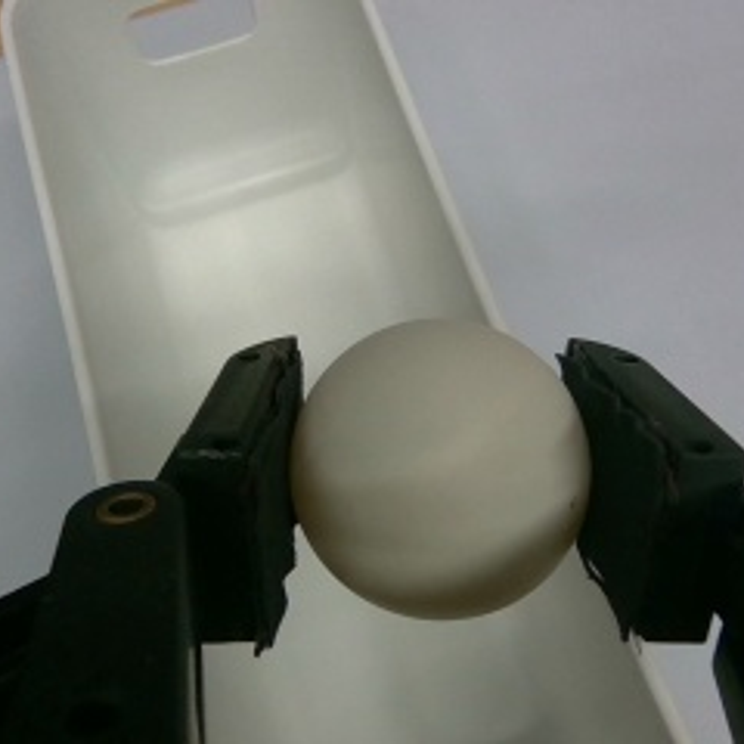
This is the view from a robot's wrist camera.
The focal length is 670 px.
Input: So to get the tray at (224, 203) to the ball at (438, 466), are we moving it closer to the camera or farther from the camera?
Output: closer
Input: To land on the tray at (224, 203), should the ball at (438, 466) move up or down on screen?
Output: up
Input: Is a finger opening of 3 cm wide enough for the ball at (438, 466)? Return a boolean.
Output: false
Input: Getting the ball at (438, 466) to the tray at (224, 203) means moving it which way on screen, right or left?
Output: left
